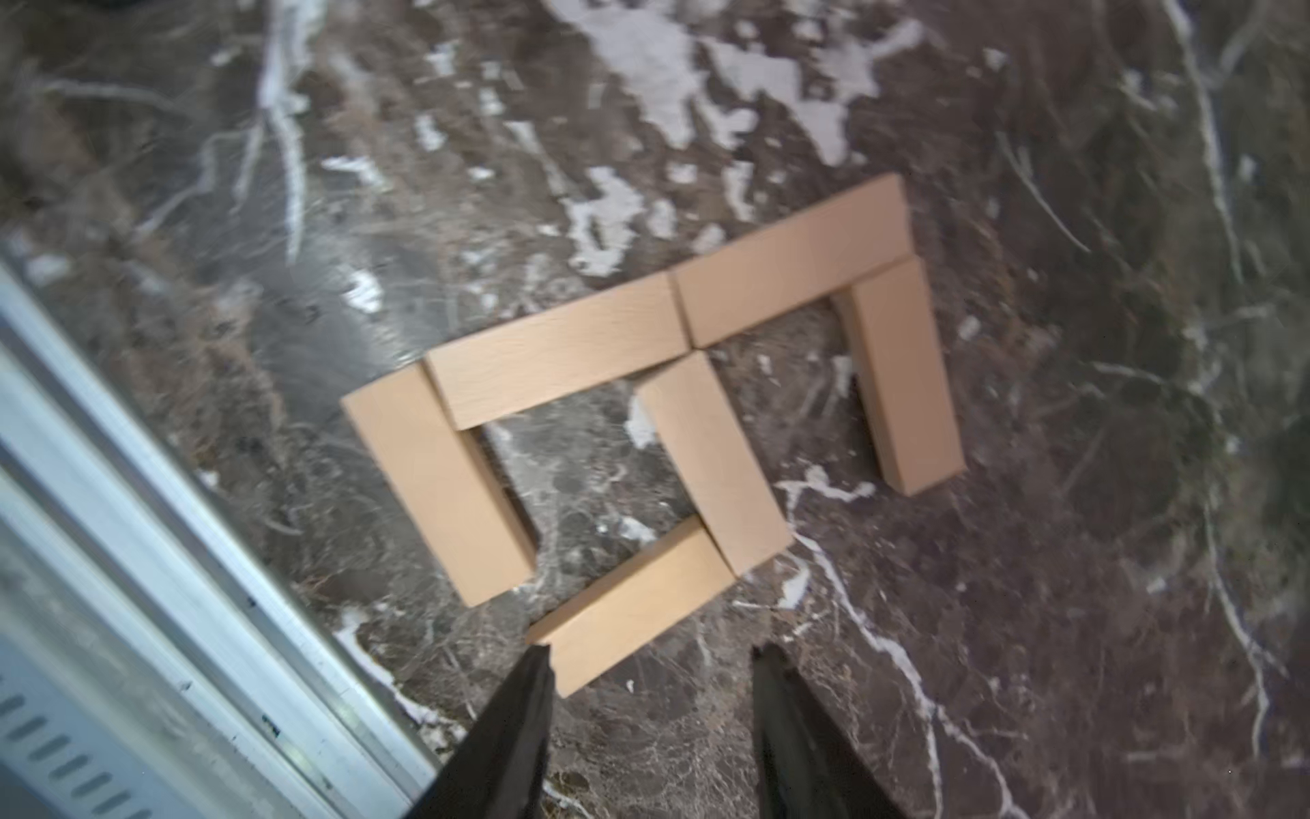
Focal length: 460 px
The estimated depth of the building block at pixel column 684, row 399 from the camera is 18 centimetres.
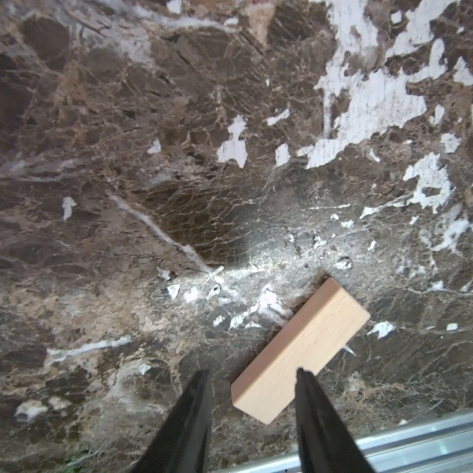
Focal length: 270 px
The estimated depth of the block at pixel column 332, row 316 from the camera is 15 centimetres.
